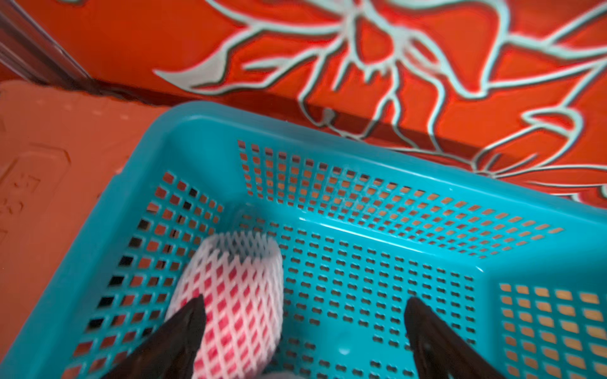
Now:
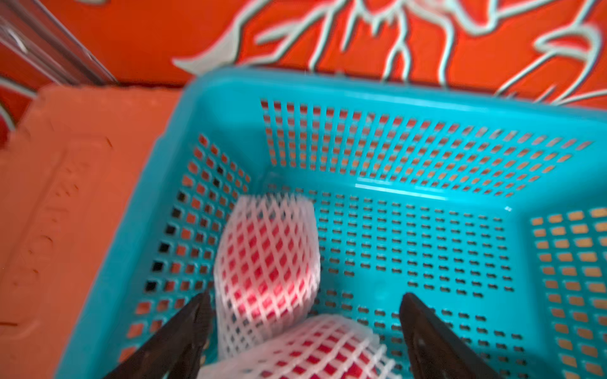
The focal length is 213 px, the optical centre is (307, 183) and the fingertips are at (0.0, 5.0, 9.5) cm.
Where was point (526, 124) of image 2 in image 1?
[505, 205]
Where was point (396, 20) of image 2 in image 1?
[389, 72]
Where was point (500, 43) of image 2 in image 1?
[489, 110]
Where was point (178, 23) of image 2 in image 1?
[160, 37]
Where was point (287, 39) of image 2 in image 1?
[277, 71]
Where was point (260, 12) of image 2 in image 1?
[250, 42]
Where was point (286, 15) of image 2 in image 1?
[277, 49]
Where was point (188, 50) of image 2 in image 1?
[171, 64]
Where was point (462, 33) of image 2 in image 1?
[453, 95]
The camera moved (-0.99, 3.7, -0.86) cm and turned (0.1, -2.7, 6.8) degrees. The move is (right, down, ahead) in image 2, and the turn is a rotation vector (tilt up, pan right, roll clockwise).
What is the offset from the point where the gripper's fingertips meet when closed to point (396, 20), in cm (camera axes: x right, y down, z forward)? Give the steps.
Same point in image 1: (389, 72)
Lens distortion: small, but non-square pixels can throw off triangulation
Estimated depth ≈ 17.8 cm
Right of the camera ≈ 7.4 cm
Down from the camera ≈ -12.8 cm
From the fingertips = (right, down, depth) − fingertips = (7.4, -12.8, 17.8) − (0.0, 5.0, 9.5) = (7.4, -17.8, 8.3) cm
Between the fingers? no
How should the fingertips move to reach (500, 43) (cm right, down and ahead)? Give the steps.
Same point in image 1: (489, 110)
Lens distortion: small, but non-square pixels can throw off triangulation
Estimated depth ≈ 18.7 cm
Right of the camera ≈ 17.0 cm
Down from the camera ≈ -11.5 cm
From the fingertips = (right, down, depth) − fingertips = (17.0, -11.5, 18.7) − (0.0, 5.0, 9.5) = (17.0, -16.5, 9.2) cm
Between the fingers? no
